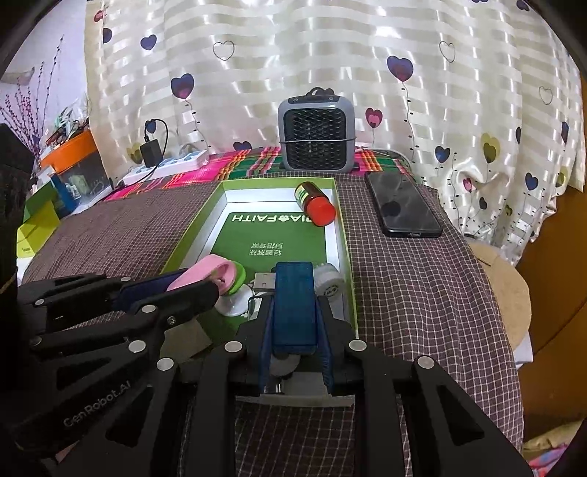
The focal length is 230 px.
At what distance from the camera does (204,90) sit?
39.7 cm

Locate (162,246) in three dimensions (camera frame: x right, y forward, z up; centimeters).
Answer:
(-15.9, 24.6, 0.0)

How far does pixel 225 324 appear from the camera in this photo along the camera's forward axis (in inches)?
6.19

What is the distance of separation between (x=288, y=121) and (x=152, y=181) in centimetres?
37.3

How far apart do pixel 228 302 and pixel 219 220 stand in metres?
0.131

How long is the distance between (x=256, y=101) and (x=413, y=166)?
15.08 inches

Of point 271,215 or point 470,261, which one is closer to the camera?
point 470,261

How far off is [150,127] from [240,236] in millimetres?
532

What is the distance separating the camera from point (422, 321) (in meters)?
0.142

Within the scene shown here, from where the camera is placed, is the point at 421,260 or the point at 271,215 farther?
the point at 271,215

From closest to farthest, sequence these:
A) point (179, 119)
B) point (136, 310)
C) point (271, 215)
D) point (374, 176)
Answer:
1. point (136, 310)
2. point (271, 215)
3. point (374, 176)
4. point (179, 119)

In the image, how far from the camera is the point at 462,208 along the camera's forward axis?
0.475 meters

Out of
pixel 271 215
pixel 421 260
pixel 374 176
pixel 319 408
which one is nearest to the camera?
pixel 319 408

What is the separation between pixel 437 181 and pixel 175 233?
0.576 m

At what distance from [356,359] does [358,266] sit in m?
0.133

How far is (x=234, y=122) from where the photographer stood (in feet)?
1.520

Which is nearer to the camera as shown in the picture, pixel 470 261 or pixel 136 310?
pixel 136 310

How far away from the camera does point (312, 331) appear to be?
0.327 ft

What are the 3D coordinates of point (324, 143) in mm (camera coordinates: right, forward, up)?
(47, 308, 152)

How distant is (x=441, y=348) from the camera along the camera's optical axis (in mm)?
122

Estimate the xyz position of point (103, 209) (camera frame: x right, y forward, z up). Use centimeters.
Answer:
(-42.7, 37.3, 8.4)

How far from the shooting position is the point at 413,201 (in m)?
0.258

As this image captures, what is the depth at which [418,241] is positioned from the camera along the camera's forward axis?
0.212 meters
